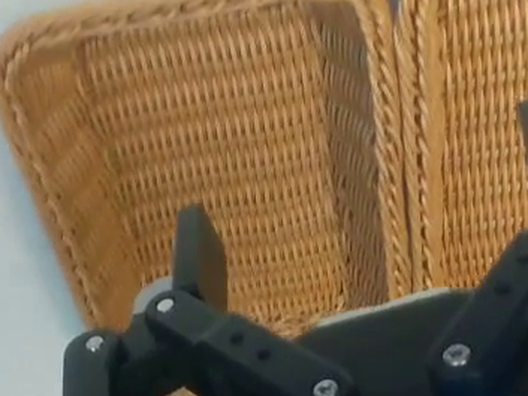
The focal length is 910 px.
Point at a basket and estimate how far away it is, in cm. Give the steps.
Position in the image: (240, 99)
Endpoints: (34, 197), (398, 131)
Apparent span = sqrt((398 - 34)^2 + (197 - 131)^2) = 370 px
Actual span: about 19.4 cm
Depth = focal length * actual span / apparent span = 910 * 19.4 / 370 = 47.7 cm
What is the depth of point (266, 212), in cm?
56.5
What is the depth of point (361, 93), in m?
0.472
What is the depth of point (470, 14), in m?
0.481
